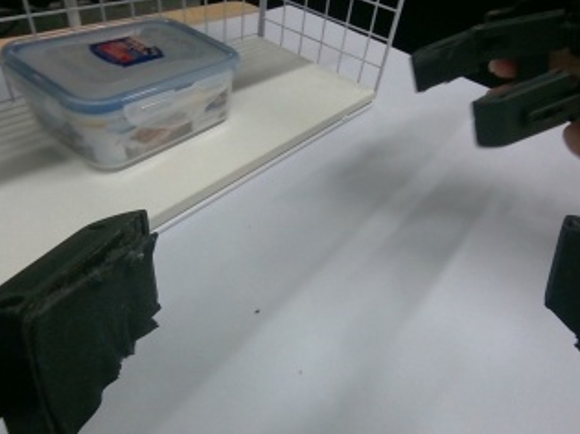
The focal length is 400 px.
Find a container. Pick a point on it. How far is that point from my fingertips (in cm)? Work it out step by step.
Where the fingertips would meet: at (348, 220), depth ≈ 11.2 cm
Container: at (120, 91), depth ≈ 21.8 cm
Ahead = object depth - fingertip depth = 21.8 - 11.2 = 10.6 cm
Right of the fingertips ≈ -11.5 cm
Down from the fingertips ≈ -6.9 cm
Straight-line distance = √(ahead² + right² + down²) = √(10.6² + (-11.5)² + (-6.9)²) = 17.1 cm
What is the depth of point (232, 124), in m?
0.31
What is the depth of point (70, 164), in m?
0.24
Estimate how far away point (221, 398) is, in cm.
17.4
